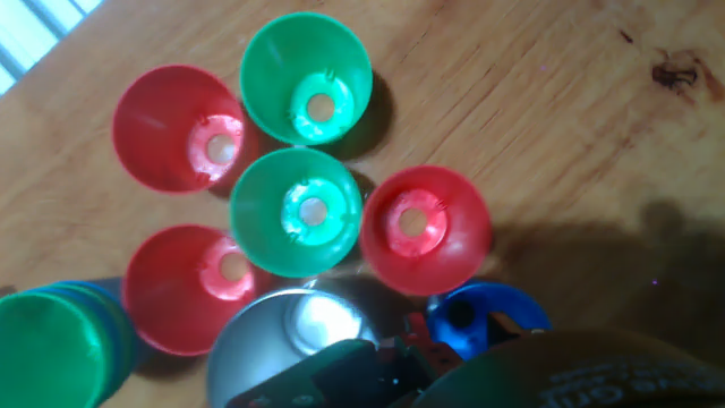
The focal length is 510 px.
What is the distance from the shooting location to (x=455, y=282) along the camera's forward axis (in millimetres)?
301

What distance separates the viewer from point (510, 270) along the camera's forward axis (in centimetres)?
39.2

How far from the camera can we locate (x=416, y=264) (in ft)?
1.229

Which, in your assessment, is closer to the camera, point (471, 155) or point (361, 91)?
point (361, 91)

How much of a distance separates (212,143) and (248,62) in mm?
107

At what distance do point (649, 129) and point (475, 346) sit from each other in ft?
0.690

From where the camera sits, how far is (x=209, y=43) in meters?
0.390

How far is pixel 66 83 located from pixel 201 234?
17.1cm

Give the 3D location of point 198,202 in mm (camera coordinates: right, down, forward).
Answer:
(-131, -3, 392)

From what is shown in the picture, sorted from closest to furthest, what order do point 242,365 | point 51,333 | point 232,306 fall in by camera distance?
1. point 242,365
2. point 51,333
3. point 232,306

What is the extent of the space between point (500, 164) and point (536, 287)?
0.097m

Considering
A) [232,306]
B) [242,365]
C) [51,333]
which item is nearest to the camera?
[242,365]

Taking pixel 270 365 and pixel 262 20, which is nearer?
pixel 270 365

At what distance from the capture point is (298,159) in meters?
0.324

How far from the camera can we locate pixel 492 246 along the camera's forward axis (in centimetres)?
39.1

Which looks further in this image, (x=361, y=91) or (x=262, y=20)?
(x=262, y=20)

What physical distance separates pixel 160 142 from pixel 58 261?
13.4cm

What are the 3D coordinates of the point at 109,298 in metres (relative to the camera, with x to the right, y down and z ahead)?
(-0.150, 0.053, 0.295)

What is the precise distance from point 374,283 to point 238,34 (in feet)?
0.709

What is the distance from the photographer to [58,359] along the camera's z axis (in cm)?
32.9

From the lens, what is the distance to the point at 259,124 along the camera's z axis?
0.298 metres

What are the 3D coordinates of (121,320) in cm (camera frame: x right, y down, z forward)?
(-14.1, 6.5, 29.3)

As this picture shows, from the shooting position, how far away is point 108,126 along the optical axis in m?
0.391
